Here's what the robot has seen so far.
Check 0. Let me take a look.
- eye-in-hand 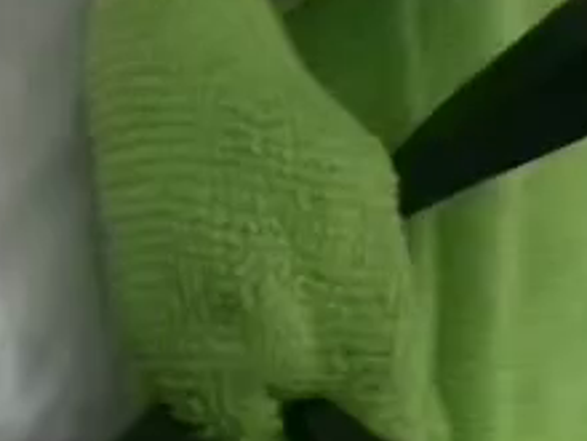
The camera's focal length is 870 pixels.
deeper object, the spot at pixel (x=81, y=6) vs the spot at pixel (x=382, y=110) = the spot at pixel (x=382, y=110)
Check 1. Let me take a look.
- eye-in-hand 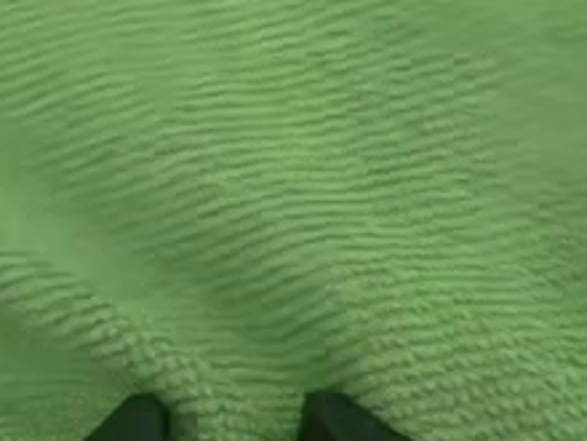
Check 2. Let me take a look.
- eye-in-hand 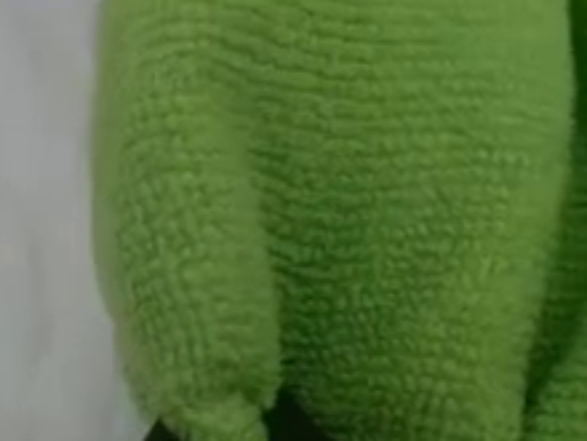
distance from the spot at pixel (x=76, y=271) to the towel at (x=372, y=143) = 5 centimetres
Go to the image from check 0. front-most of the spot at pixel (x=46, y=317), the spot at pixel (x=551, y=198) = the spot at pixel (x=46, y=317)
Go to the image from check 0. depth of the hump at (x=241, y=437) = 10 centimetres
